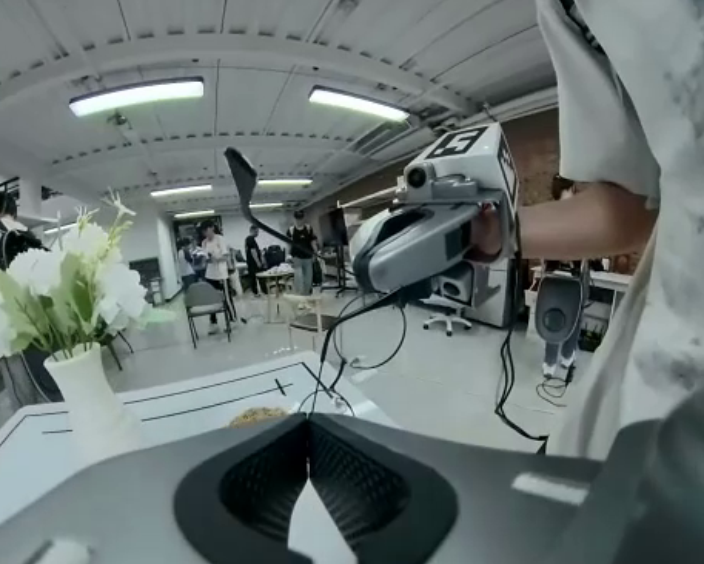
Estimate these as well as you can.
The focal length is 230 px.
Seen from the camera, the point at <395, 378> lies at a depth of 6.3 ft.
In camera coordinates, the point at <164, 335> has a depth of 9.0 ft.
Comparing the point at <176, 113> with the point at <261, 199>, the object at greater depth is the point at <261, 199>.
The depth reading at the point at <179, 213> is 14.0 ft.
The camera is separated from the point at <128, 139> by 6.0 ft.
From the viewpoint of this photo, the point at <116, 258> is 0.5 ft away.
